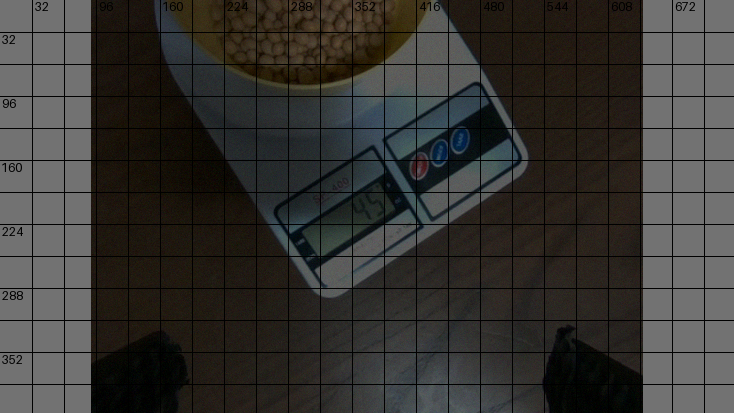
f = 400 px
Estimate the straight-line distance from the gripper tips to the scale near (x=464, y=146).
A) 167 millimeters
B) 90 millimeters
A) 167 millimeters

